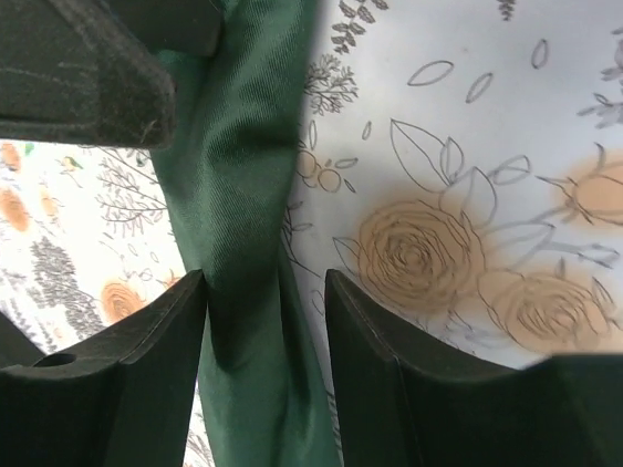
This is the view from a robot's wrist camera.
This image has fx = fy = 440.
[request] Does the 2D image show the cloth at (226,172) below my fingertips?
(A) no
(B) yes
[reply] (A) no
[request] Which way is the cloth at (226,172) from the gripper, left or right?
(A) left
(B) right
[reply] (A) left
